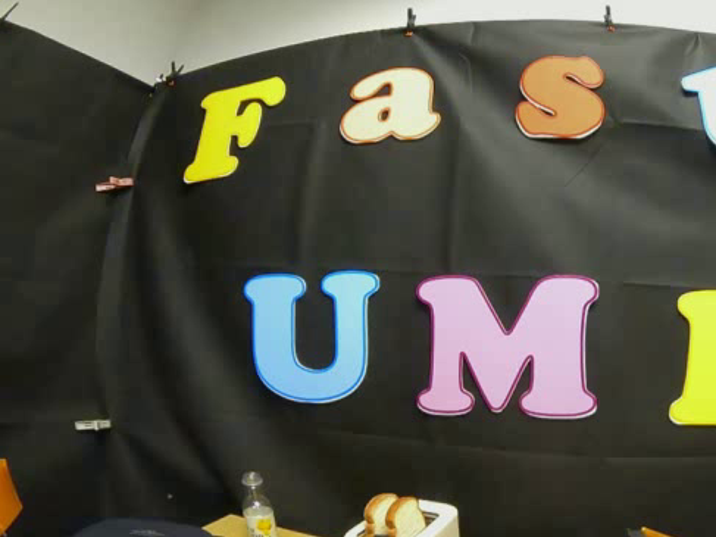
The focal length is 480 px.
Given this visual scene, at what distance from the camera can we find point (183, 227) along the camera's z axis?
114.1 centimetres

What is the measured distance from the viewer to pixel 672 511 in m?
0.666

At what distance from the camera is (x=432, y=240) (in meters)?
0.963

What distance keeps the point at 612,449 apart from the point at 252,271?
0.897m

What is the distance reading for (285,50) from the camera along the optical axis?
1.212 meters

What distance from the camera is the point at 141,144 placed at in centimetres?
117.1

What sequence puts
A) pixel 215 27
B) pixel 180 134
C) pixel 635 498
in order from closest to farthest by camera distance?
pixel 635 498 < pixel 180 134 < pixel 215 27

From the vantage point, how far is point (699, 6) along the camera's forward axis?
0.856 metres

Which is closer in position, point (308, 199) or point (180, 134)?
point (308, 199)

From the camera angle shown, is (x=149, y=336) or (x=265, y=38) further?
(x=265, y=38)

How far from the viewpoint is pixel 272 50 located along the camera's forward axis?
1.224 m

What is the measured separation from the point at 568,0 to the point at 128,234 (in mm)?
1312

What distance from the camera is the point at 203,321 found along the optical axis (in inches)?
42.38

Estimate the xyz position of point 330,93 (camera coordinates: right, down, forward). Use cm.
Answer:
(-10.0, -50.1, 113.1)

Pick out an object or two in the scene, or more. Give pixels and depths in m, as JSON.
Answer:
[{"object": "small bottle", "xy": [258, 517], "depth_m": 0.791}]

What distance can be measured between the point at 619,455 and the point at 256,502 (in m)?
0.735

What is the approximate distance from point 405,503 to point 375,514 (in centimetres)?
5.3

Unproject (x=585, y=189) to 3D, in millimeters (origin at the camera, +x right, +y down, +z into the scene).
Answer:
(454, -198, 874)
